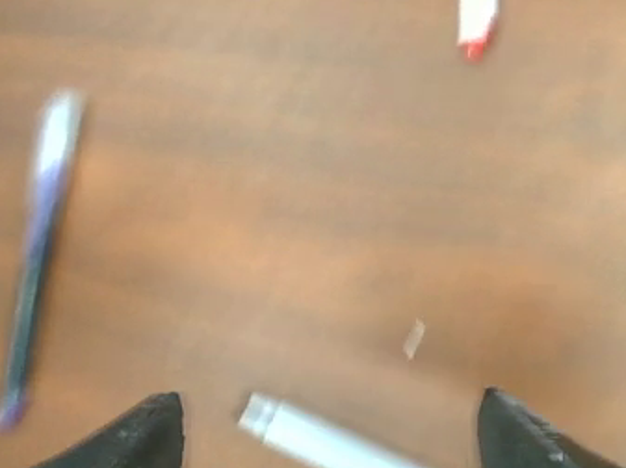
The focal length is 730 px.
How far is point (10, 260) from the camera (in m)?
0.313
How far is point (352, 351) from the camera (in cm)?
27.7
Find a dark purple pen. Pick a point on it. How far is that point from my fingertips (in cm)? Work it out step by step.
Where the fingertips would meet: pixel (327, 409), depth ≈ 14.9 cm
Dark purple pen: pixel (62, 116), depth ≈ 29.5 cm
Forward = object depth - fingertip depth = 29.5 - 14.9 = 14.6 cm
Right of the fingertips ≈ -10.9 cm
Down from the fingertips ≈ -10.1 cm
Distance = √(forward² + right² + down²) = √(14.6² + (-10.9)² + (-10.1)²) = 20.8 cm
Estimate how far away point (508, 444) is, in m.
0.124
